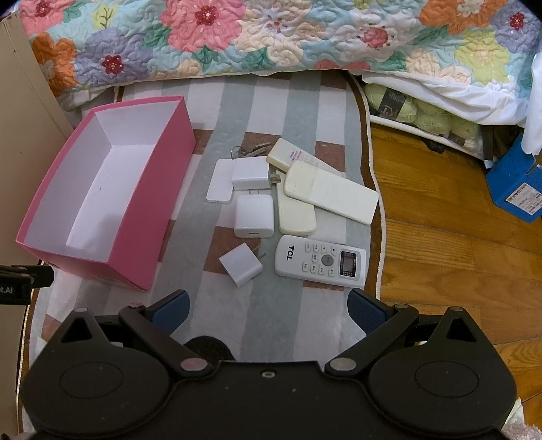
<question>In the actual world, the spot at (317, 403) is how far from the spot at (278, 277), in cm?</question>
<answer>The straight-line distance between the spot at (317, 403) and the spot at (278, 277) is 28.8 cm.</answer>
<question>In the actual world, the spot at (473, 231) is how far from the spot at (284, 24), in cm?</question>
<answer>The straight-line distance between the spot at (473, 231) and the spot at (284, 24) is 50.5 cm.</answer>
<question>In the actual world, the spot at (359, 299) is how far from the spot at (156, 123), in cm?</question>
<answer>The straight-line distance between the spot at (359, 299) and the spot at (156, 123) is 43.6 cm.</answer>
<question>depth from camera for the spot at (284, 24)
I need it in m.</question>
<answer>The z-distance from the camera to the spot at (284, 24) is 0.300 m.</answer>
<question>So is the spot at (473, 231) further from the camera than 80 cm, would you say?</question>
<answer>No.</answer>
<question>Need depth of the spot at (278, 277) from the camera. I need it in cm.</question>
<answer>Relative to the camera, the spot at (278, 277) sits at a depth of 33.2 cm.</answer>
